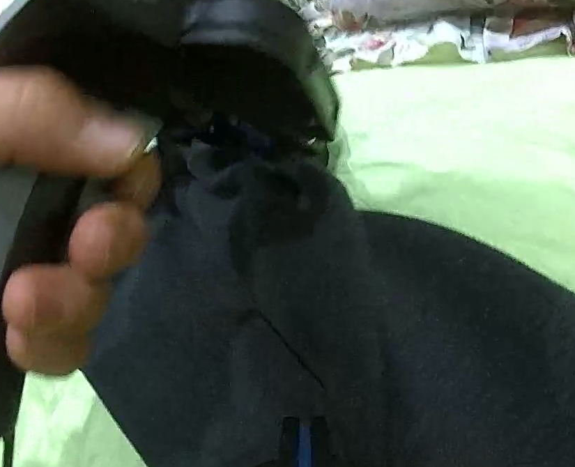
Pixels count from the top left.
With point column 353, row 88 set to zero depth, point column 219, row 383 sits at -9.0 centimeters.
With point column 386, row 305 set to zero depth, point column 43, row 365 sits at -6.4 centimeters.
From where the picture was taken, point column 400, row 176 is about 20.7 centimeters away.
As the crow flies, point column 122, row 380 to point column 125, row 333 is 2.9 centimeters.
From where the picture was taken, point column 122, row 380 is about 21.5 centimeters away.
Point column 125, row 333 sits 23.2 centimeters from the camera.
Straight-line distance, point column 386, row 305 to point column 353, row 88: 16.9 centimeters.
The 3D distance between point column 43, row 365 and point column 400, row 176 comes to 17.5 centimeters.
